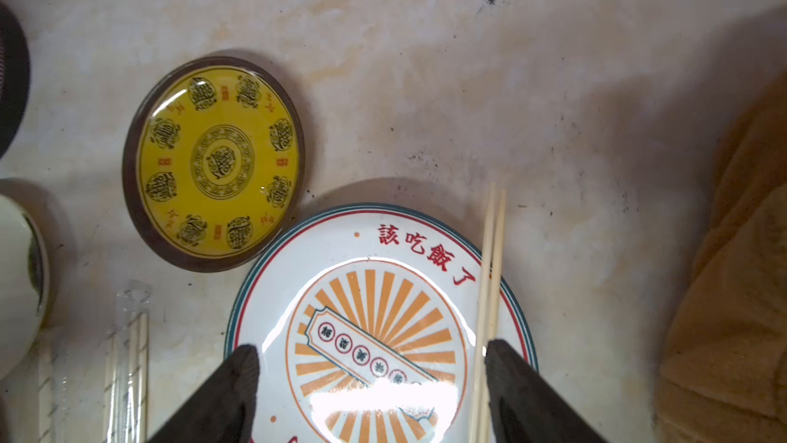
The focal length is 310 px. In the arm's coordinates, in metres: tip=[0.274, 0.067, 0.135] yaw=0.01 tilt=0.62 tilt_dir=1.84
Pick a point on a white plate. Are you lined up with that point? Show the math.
White plate: pixel (354, 309)
Going straight down, the gripper lands at: (402, 296)
Gap right in the image ≈ -0.035 m
Gap up in the image ≈ -0.011 m
Image right, in the arm's axes = (cos(yaw), sin(yaw)) = (cos(0.01), sin(0.01)) = (1.000, 0.010)
Image up, in the arm's axes = (-sin(yaw), cos(yaw)) = (-0.010, 1.000)
Move = gap right · image right + gap up · image up = -0.035 · (1.000, 0.010) + (-0.011) · (-0.010, 1.000) = (-0.035, -0.011) m
New position = tip + move = (0.274, 0.067) + (-0.035, -0.011) = (0.239, 0.056) m
Distance to move = √((-0.035)² + (-0.011)²) = 0.037 m
Lined up (within 0.02 m)? 0.037 ≥ 0.02, so no
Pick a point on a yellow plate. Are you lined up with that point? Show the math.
Yellow plate: pixel (212, 168)
Going straight down, the gripper lands at: (402, 296)
Gap right in the image ≈ -0.155 m
Gap up in the image ≈ 0.089 m
Image right, in the arm's axes = (cos(yaw), sin(yaw)) = (cos(0.01), sin(0.01)) = (1.000, 0.010)
Image up, in the arm's axes = (-sin(yaw), cos(yaw)) = (-0.010, 1.000)
Move = gap right · image right + gap up · image up = -0.155 · (1.000, 0.010) + 0.089 · (-0.010, 1.000) = (-0.156, 0.087) m
New position = tip + move = (0.274, 0.067) + (-0.156, 0.087) = (0.118, 0.154) m
Distance to move = √((-0.156)² + 0.087²) = 0.179 m
Lined up (within 0.02 m)? 0.179 ≥ 0.02, so no
